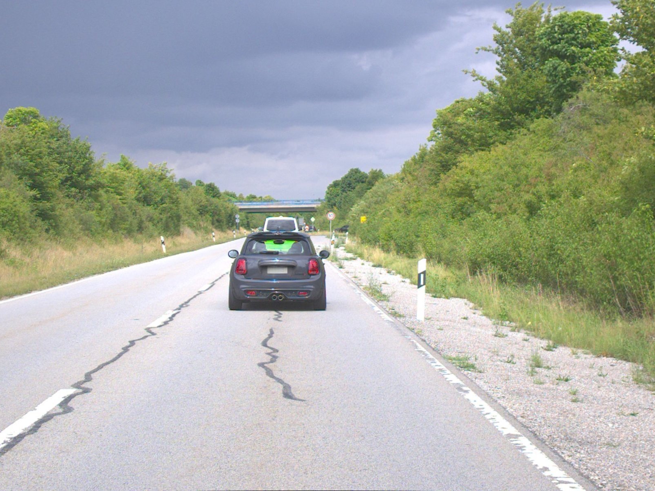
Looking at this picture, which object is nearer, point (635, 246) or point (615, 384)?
point (615, 384)

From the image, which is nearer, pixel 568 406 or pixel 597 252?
pixel 568 406

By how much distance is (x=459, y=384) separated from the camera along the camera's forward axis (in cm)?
1356

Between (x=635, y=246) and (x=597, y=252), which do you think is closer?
(x=635, y=246)

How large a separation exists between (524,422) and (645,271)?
11.6 meters

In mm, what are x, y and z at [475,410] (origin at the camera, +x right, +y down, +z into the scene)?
(1214, 1343, 11515)

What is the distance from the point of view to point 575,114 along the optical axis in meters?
49.0

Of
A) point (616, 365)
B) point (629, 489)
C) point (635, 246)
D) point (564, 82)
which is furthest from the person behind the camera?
point (564, 82)

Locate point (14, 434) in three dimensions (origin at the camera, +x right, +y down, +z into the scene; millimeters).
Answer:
(-2266, 1364, 10138)

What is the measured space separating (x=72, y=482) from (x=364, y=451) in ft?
7.03

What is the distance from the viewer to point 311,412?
37.5 ft

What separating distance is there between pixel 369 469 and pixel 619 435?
2.70 m

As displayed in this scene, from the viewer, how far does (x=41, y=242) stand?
55.7 m

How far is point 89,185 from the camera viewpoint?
78780mm

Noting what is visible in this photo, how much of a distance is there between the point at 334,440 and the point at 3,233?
41493 millimetres

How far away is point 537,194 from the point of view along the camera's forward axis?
35.9 m

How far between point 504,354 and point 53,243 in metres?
40.7

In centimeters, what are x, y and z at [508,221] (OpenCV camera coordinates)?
(494, -64, 3847)

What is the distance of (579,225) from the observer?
96.3 ft

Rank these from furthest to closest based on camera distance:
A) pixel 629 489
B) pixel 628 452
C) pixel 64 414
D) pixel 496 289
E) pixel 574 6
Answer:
pixel 574 6
pixel 496 289
pixel 64 414
pixel 628 452
pixel 629 489

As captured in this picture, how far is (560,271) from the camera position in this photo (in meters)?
29.6

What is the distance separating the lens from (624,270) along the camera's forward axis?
23379 mm

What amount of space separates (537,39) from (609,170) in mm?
24141
